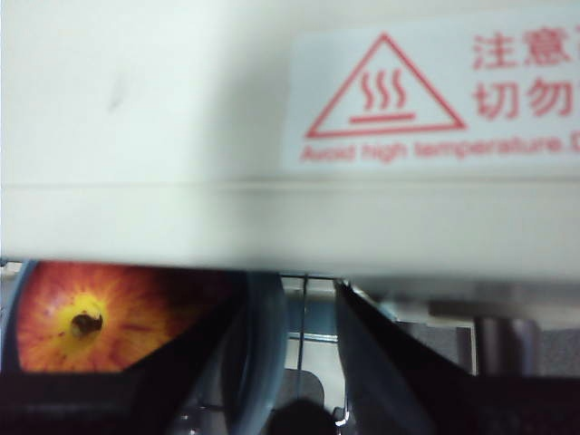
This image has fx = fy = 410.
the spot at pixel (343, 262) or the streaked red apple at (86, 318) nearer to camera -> The spot at pixel (343, 262).
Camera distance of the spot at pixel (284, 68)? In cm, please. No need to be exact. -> 6 cm.
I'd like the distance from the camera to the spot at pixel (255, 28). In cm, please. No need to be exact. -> 7 cm.
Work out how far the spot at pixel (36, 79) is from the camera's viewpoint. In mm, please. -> 80 mm.
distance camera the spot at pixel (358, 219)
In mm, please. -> 56 mm.
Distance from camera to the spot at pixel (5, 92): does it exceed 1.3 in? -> Yes.
